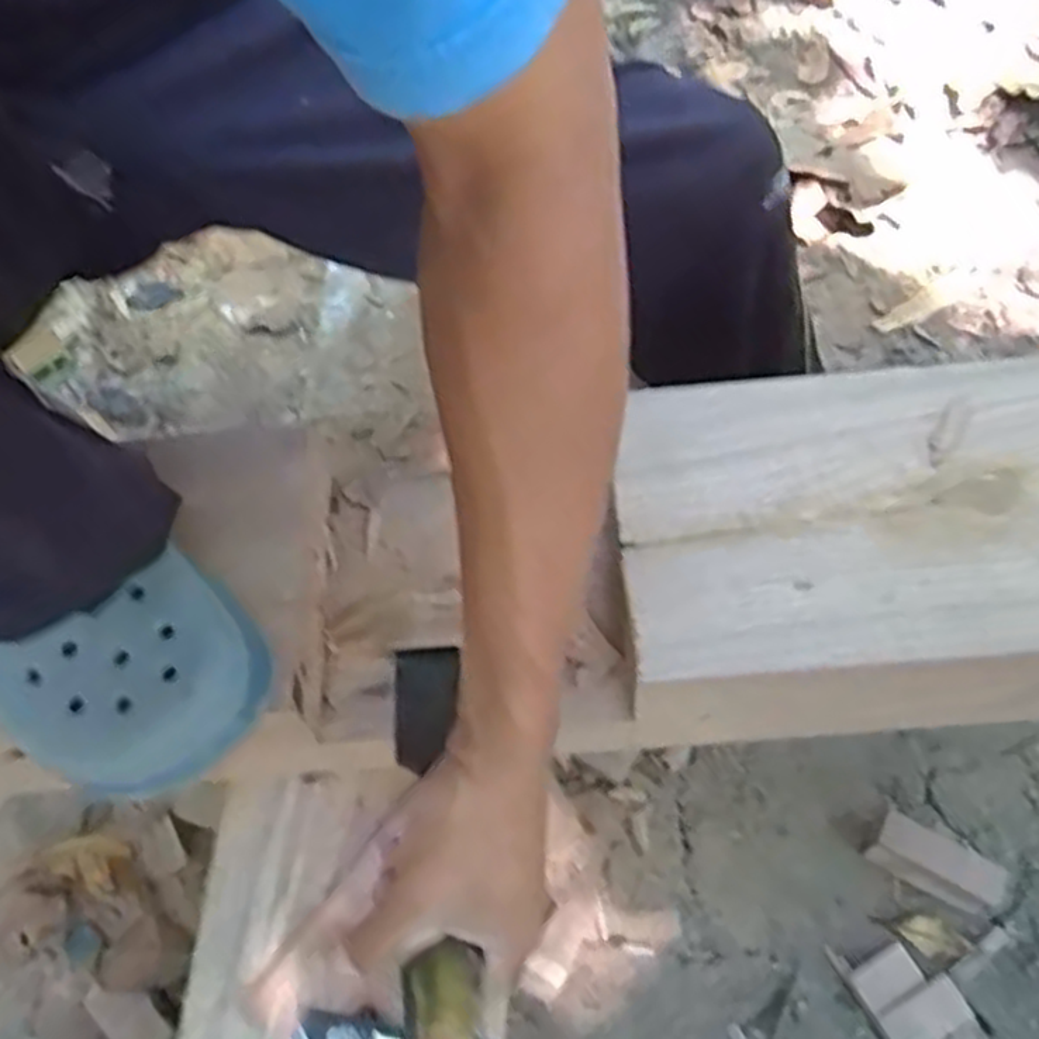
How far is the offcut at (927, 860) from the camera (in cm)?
78.8
